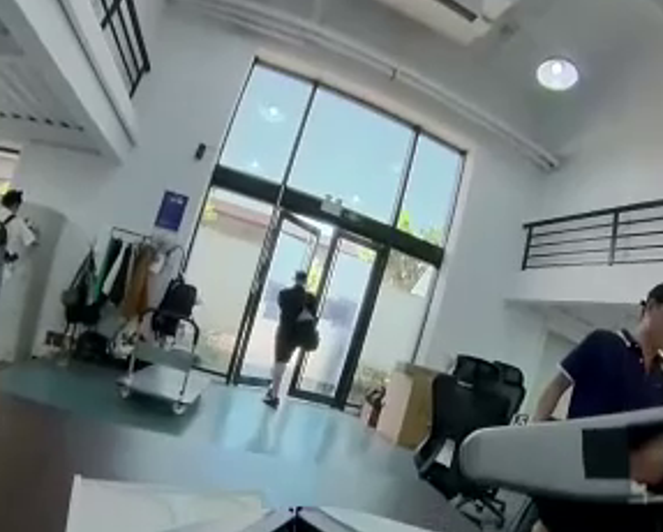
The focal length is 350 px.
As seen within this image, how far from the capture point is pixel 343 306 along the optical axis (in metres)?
4.823

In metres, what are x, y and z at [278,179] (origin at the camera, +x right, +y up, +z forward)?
(-0.700, 1.182, 4.685)

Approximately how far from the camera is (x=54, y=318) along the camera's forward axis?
3320 mm

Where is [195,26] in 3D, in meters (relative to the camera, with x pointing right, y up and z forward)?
(-1.750, 3.350, 4.229)

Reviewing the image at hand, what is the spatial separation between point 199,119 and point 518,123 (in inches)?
194.88

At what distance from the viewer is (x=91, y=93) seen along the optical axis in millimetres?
2525

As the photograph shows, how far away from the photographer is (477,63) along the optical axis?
17.428ft

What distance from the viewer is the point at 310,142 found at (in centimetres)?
490.9

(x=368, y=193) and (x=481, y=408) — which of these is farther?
(x=368, y=193)

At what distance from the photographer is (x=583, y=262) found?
4439 mm

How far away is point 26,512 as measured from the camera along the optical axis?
0.830 feet

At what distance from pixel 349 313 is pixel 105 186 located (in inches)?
140.17

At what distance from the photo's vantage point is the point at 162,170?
3.930 m

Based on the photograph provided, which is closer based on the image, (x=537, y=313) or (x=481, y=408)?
(x=481, y=408)

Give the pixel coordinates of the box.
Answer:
(167, 507)

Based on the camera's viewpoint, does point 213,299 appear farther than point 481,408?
Yes

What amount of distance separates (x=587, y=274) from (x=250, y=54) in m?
5.340

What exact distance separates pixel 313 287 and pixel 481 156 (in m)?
3.464
